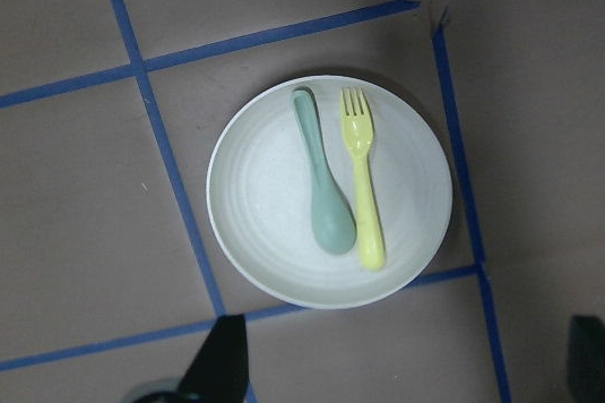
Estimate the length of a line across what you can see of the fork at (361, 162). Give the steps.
Real size ~ 16.0 cm
Edge pixels: (351, 87), (376, 269)
Size in pixels = sqrt((376 - 351)**2 + (269 - 87)**2) = 184 px
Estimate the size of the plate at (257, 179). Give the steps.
Real size ~ 20.7 cm
Edge pixels: (206, 191), (451, 191)
Size in pixels = 451 - 206 = 245 px
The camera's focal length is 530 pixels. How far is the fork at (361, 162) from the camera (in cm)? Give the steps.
Depth = focal length * real size / size in pixels = 530 * 16.0 / 184 = 46.1 cm
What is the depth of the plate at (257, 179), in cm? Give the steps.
Depth = focal length * real size / size in pixels = 530 * 20.7 / 245 = 44.8 cm
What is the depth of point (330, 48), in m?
0.43
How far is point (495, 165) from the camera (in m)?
0.46
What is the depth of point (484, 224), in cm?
47.4
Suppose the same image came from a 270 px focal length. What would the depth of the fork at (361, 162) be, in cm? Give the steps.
Depth = focal length * real size / size in pixels = 270 * 16.0 / 184 = 23.5 cm
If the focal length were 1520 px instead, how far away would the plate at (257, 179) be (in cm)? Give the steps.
Depth = focal length * real size / size in pixels = 1520 * 20.7 / 245 = 128.4 cm
